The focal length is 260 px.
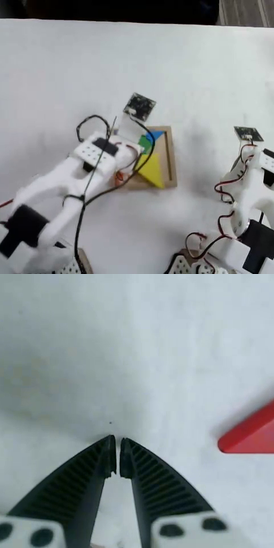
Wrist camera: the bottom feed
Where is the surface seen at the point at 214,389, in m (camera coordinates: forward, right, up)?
(0.104, 0.031, 0.009)

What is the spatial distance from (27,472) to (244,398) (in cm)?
11.3

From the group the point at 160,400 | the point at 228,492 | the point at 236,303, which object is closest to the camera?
the point at 236,303

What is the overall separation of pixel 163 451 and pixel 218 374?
45 millimetres

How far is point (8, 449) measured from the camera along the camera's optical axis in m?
0.13

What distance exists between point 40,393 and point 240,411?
0.09 metres

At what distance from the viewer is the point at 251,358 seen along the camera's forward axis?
0.316 feet

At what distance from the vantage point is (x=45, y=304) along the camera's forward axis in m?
0.09

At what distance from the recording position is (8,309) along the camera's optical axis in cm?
9.3

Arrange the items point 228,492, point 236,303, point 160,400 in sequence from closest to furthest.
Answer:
point 236,303, point 160,400, point 228,492

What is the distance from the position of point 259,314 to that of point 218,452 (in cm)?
6.2

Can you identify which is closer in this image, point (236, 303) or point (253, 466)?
point (236, 303)

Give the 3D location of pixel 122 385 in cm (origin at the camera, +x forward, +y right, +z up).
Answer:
(10.6, -0.6, 1.1)

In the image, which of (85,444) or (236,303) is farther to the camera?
(85,444)

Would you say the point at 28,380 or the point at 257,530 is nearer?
the point at 28,380

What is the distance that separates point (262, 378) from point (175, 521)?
0.204ft

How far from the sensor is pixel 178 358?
3.88 inches

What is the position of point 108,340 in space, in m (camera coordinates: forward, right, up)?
(0.097, -0.011, 0.027)

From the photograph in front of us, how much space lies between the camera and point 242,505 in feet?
0.46

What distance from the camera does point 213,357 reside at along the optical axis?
0.319 feet

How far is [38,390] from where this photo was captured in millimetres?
110

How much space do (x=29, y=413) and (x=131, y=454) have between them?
5.0 centimetres

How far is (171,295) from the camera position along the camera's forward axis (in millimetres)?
87
